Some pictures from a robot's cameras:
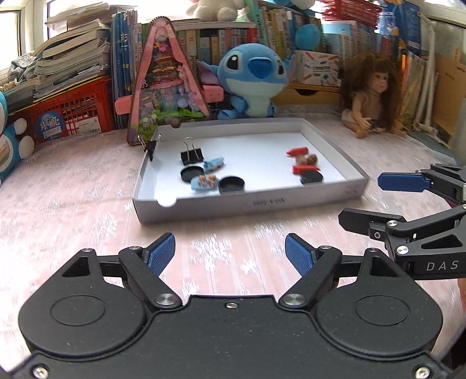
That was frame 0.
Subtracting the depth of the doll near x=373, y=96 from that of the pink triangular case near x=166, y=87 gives -7.8 cm.
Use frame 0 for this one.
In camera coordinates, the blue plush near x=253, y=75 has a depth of 38.0 cm.
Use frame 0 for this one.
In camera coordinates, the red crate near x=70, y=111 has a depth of 40.1 cm.
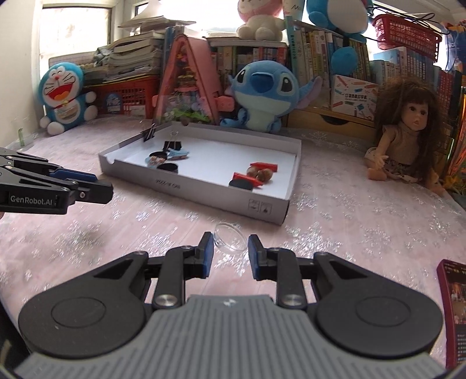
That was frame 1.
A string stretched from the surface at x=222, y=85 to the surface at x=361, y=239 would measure 49.2 cm.
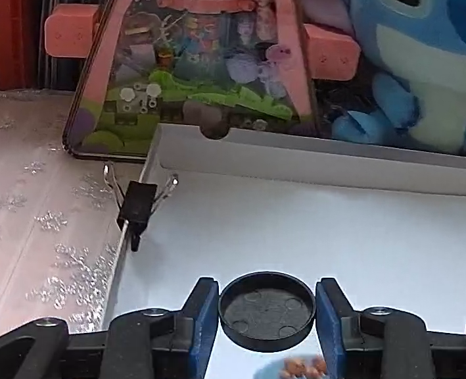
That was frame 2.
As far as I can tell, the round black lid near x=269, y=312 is 15.8 cm from the camera.
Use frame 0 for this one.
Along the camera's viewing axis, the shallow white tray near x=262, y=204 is 24.0 cm out.
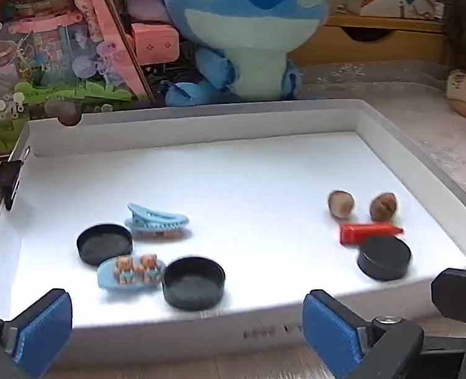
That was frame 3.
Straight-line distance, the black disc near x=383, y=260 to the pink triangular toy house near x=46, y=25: 31.0 cm.
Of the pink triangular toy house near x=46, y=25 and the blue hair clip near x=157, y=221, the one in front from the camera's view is the blue hair clip.
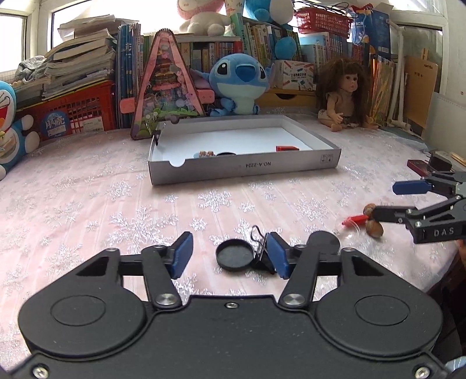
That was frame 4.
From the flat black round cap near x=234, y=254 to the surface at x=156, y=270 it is 11.4 cm.
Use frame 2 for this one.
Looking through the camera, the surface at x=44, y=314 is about 21.7 cm away.
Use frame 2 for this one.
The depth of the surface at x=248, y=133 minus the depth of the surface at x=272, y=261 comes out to 5.5 cm.
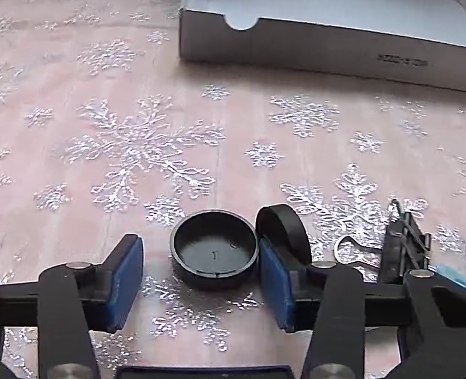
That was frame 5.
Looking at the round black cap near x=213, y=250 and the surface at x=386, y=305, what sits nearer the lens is the surface at x=386, y=305.
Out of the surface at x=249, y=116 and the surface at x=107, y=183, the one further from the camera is the surface at x=249, y=116.
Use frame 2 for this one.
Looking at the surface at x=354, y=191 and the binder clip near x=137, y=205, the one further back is the surface at x=354, y=191.
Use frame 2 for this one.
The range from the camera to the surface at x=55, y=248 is 25.5 cm.
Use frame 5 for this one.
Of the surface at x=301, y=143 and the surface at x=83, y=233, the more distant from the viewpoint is the surface at x=301, y=143.
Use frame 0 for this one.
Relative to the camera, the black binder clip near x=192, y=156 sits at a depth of 33.5 cm.
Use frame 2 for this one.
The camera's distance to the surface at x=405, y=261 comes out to 28.1 cm.
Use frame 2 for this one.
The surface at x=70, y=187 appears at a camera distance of 30.3 cm.
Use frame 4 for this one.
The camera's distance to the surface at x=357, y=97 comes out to 56.1 cm.
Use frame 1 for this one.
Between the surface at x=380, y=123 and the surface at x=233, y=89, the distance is 34.2 cm.
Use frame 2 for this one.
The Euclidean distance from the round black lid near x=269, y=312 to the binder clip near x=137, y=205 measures 10.7 cm.
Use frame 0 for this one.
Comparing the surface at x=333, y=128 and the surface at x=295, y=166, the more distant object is the surface at x=333, y=128.
